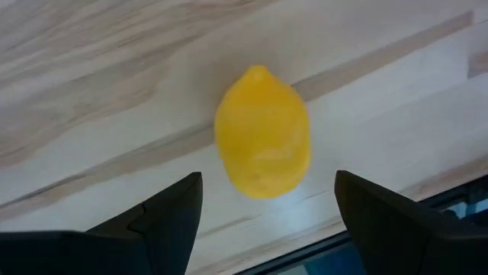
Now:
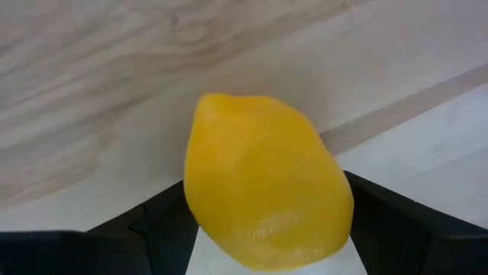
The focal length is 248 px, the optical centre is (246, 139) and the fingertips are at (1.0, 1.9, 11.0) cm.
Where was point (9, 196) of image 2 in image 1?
[87, 114]
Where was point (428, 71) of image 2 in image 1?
[400, 27]
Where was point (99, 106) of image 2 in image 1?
[161, 43]
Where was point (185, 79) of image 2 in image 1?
[225, 25]
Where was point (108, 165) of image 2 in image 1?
[165, 91]
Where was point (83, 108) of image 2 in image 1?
[150, 43]
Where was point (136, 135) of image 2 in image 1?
[187, 67]
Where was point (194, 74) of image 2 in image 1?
[231, 22]
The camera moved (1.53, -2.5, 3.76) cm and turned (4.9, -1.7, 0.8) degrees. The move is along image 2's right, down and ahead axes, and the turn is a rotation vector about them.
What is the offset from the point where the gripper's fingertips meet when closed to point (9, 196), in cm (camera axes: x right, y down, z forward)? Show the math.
Same point in image 1: (87, 114)
Lens distortion: small
Without the rotation = (87, 114) rotated by (-4.9, 1.7, -0.8) degrees = (98, 138)
Shift in x = 98 - 9 = 89 px
Pixels from centre = 98 - 246 = -148 px
Depth = (focal length * move right - pixels from centre * move ahead) / shift = (248 * 1.53 - (-148) * 3.76) / 89 = (379.44 - (-556.48)) / 89 = 935.92 / 89 = 10.5 cm
Right of the camera: about -10.2 cm
Down from the camera: about 2.4 cm
From the fingertips = (right, down, depth) - fingertips = (-10.2, 2.4, 10.5) - (1.0, 1.9, 11.0) = (-11.2, 0.5, -0.5) cm
Between the fingers? no
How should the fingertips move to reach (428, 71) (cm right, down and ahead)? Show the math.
Same point in image 1: (400, 27)
Lens distortion: small, but the parallax is too slight for a reliable depth
Estimated depth: about 10.4 cm
Right of the camera: about 7.8 cm
Down from the camera: about -2.9 cm
From the fingertips = (right, down, depth) - fingertips = (7.8, -2.9, 10.4) - (1.0, 1.9, 11.0) = (6.8, -4.8, -0.6) cm
Between the fingers? no
